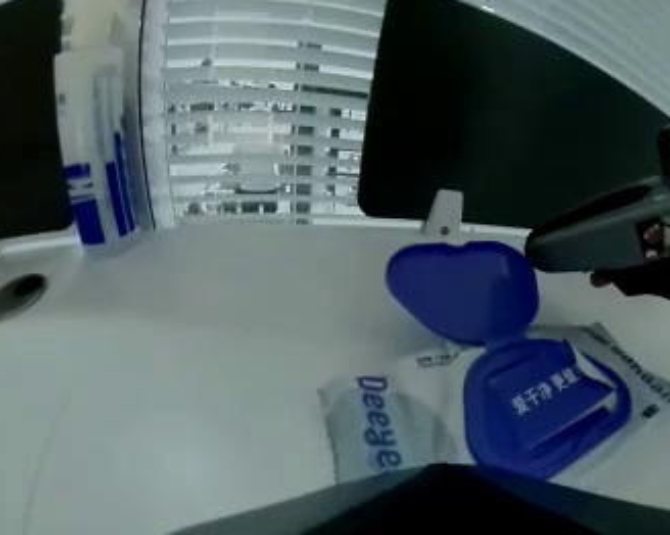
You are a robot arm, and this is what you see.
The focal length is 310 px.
In this image, the depth of the pack at (368,423) is roughly 123 mm.
As the crow flies, the pack at (368,423) to point (327,274) is 154 mm.
Between point (509,109) and point (172,348), the distance is 366 mm.
Seen from the camera, point (509,109) lies further off than point (186,482) by about 174 mm.
Looking through the camera, point (481,170) is about 319 mm away.
